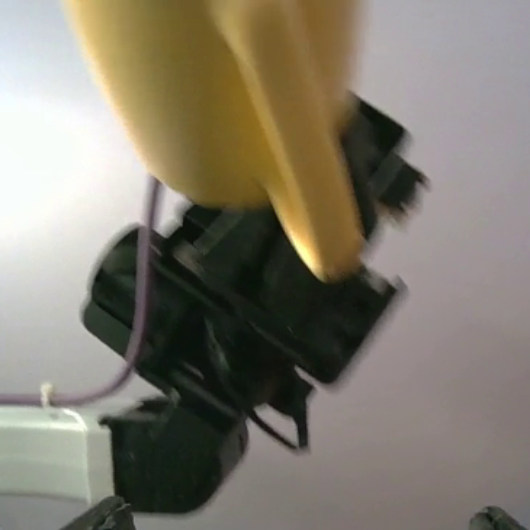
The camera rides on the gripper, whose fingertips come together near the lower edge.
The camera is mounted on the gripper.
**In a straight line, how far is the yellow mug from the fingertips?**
92 millimeters

